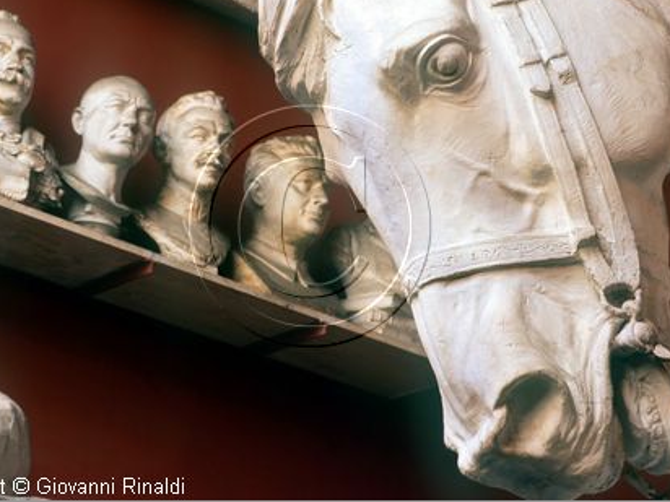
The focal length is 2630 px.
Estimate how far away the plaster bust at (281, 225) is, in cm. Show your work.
Edges: (288, 134), (276, 291)
Physical span ≈ 35.5 cm
Span in pixels = √((288 - 276)² + (291 - 134)²) = 157 px
Distance from the camera = focal length · physical span / span in pixels = 2630 · 35.5 / 157 = 594.7 cm
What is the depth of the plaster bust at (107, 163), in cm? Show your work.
Edges: (127, 76), (86, 227)
Physical span ≈ 36.2 cm
Span in pixels = √((127 - 86)² + (227 - 76)²) = 156 px
Distance from the camera = focal length · physical span / span in pixels = 2630 · 36.2 / 156 = 610.3 cm
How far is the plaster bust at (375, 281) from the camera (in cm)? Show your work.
Edges: (355, 222), (380, 325)
Physical span ≈ 23.7 cm
Span in pixels = √((380 - 355)² + (325 - 222)²) = 106 px
Distance from the camera = focal length · physical span / span in pixels = 2630 · 23.7 / 106 = 588.0 cm
